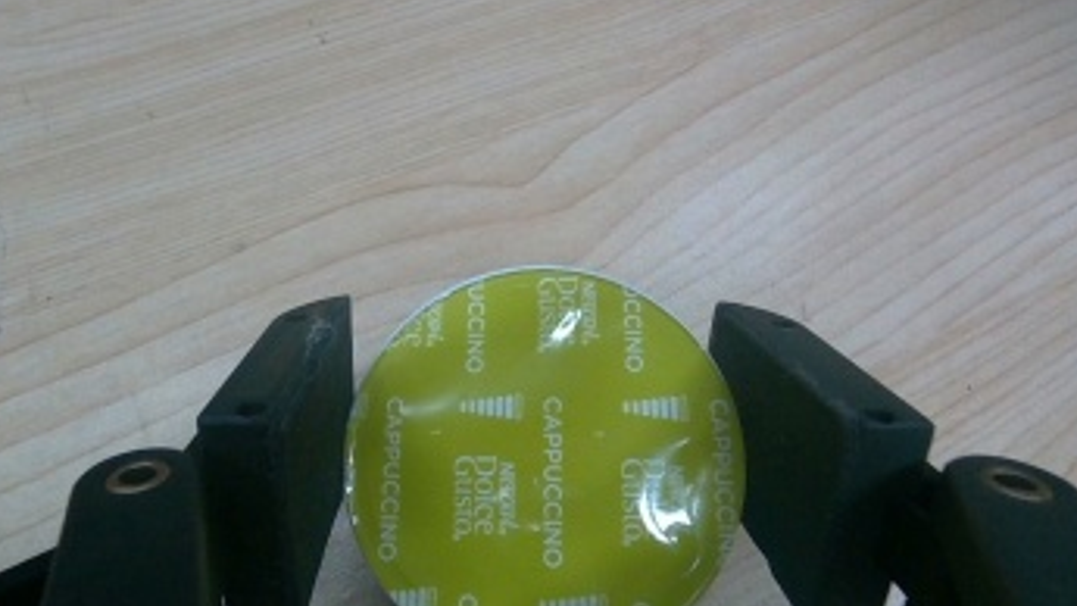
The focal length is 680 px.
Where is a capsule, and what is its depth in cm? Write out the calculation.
Pixel: (541, 485)
Edge pixels: (348, 470), (741, 470)
Span in pixels = 741 − 348 = 393 px
Physical span ≈ 5.0 cm
Depth = focal length × physical span ÷ span in pixels = 680 × 5.0 ÷ 393 = 8.7 cm
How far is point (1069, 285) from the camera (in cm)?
13.9
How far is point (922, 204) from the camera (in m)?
0.150
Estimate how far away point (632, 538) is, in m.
0.081
